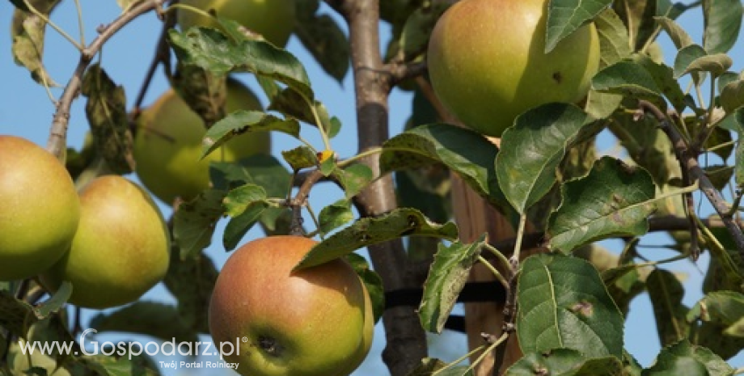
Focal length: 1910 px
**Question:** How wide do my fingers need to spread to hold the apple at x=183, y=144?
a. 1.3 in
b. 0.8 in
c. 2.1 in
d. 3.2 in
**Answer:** d

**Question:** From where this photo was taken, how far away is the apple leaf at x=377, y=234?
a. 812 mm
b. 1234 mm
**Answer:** a

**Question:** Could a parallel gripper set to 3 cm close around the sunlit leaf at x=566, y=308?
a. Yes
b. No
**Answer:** b

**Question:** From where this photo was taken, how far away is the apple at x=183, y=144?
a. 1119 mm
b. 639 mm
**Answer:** a

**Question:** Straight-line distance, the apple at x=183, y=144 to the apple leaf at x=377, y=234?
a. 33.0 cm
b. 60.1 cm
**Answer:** a

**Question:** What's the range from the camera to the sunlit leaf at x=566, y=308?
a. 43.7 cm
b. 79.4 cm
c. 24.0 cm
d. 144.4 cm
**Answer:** b

